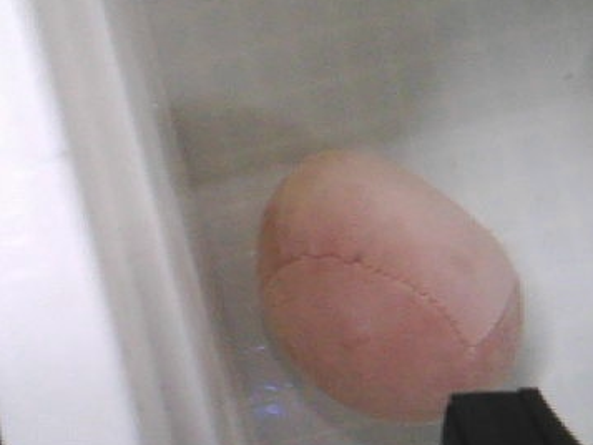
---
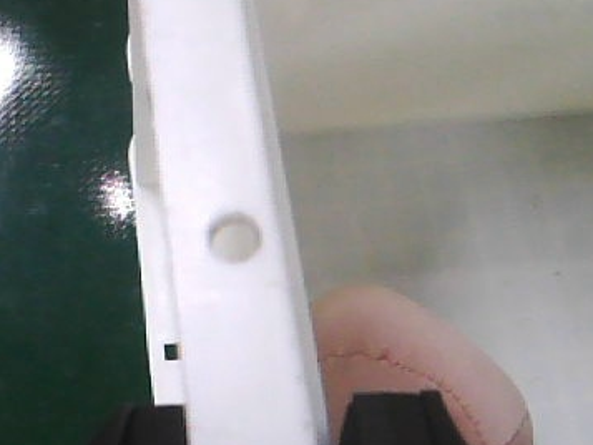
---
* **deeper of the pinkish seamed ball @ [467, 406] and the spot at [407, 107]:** The spot at [407, 107]
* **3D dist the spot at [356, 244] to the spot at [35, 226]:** 5.3 in
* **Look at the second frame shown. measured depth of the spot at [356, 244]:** 13.6 in
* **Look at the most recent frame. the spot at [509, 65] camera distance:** 13.4 in
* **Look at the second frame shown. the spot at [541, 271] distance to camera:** 13.9 in
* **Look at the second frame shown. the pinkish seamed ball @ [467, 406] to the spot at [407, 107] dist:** 6.1 in
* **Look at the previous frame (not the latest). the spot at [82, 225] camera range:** 3.5 in
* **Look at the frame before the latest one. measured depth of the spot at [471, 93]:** 12.3 in
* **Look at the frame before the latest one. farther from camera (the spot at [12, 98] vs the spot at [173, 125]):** The spot at [173, 125]
